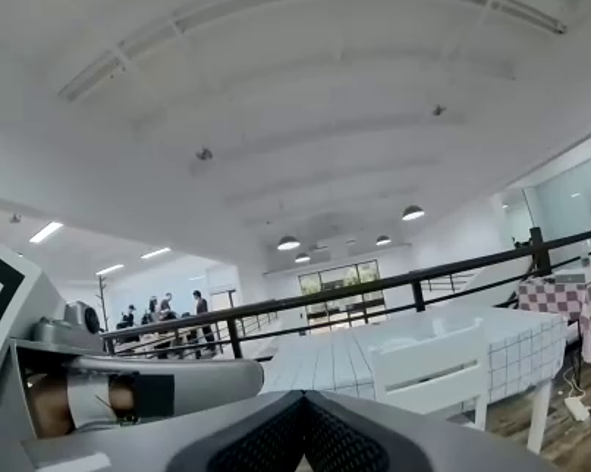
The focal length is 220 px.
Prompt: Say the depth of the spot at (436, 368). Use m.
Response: 0.49 m

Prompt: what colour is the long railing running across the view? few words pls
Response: black or very dark

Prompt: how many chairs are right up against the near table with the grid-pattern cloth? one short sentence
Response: There is one chair at that table.

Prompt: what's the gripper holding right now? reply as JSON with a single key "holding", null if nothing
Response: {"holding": null}

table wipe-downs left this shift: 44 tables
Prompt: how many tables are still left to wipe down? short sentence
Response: There are 44 tables left to wipe down.

